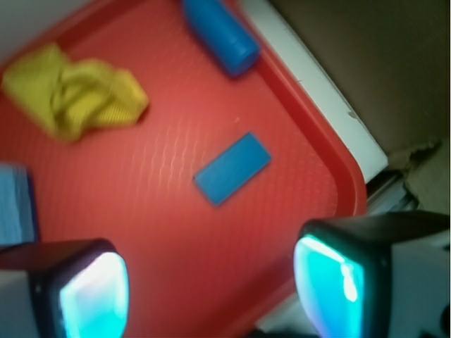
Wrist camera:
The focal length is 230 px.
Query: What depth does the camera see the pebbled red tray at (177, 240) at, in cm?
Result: ~19.2 cm
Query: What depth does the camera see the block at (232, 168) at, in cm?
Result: ~18.7 cm
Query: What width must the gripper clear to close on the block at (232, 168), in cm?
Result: ~3.0 cm
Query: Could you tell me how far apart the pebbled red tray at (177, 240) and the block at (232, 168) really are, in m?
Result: ~0.075 m
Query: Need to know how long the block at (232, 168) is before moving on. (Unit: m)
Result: ~0.061 m
